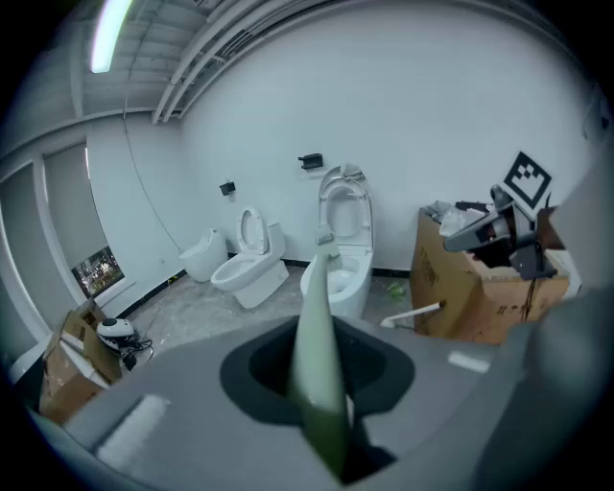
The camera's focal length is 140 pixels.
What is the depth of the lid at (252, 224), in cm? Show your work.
True span ≈ 41.6 cm
Endpoints: (252, 206), (252, 252)
Span in the image = 252 - 206 = 46 px
Depth = focal length · true span / span in the image = 140 · 41.6 / 46 = 126.6 cm
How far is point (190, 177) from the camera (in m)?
1.876
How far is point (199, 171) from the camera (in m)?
1.764
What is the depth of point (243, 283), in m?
1.060
